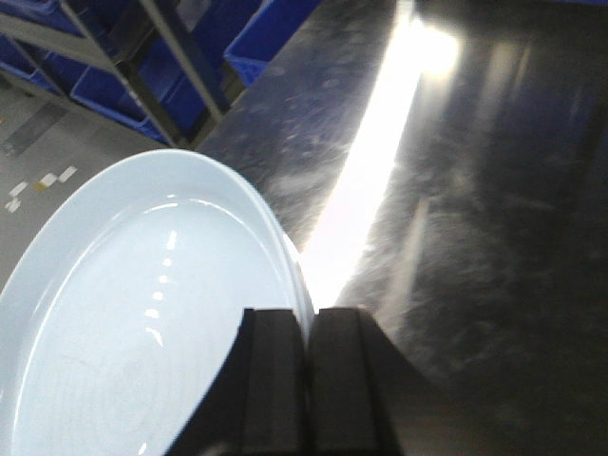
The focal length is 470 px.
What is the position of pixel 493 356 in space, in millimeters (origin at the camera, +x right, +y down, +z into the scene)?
(114, 87, 284)

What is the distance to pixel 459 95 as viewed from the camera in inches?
16.30

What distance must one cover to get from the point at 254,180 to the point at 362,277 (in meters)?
0.144

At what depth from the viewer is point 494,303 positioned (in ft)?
0.997

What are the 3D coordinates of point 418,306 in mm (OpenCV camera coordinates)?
(77, 63, 315)

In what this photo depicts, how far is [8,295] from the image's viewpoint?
20.3 cm

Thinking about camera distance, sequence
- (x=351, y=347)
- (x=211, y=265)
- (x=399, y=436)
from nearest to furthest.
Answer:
1. (x=399, y=436)
2. (x=351, y=347)
3. (x=211, y=265)

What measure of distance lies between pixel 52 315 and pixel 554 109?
37.5 cm

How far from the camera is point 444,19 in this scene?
47.4cm

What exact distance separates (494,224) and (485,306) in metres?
0.062

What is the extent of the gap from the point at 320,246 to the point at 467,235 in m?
0.108

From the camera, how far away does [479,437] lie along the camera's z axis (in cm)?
6.7

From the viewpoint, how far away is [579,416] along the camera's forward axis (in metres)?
0.254

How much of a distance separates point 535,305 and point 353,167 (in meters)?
0.173

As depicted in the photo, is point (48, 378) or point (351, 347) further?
point (48, 378)

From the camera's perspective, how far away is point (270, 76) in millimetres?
510

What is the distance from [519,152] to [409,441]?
340 millimetres

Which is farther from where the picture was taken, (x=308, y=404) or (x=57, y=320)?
(x=57, y=320)

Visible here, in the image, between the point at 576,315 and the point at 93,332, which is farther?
the point at 576,315

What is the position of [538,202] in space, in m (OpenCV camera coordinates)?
(0.165, -0.007, 0.334)

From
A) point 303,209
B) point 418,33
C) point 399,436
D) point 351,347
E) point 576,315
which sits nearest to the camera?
point 399,436

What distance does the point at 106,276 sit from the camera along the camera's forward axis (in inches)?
7.87

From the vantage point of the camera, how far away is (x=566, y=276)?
0.302 m
